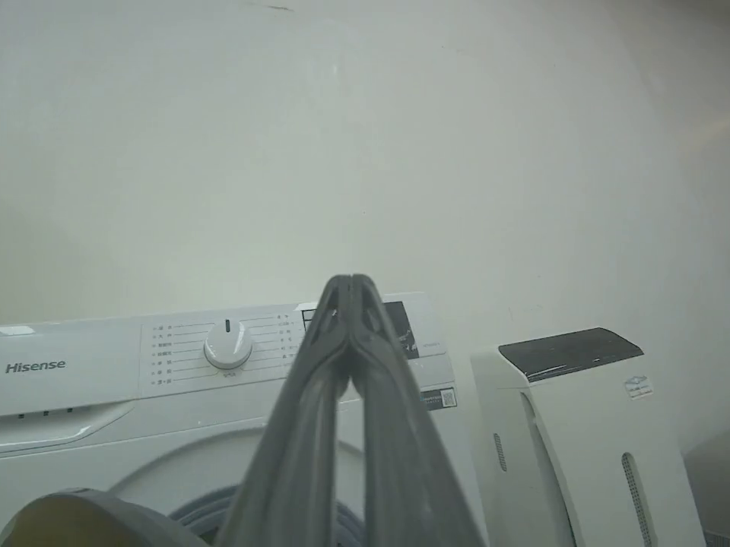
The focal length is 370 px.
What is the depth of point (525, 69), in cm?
141.9
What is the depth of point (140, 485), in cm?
40.5
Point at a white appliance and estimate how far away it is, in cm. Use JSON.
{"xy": [591, 479], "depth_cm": 71.2}
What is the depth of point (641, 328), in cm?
124.6
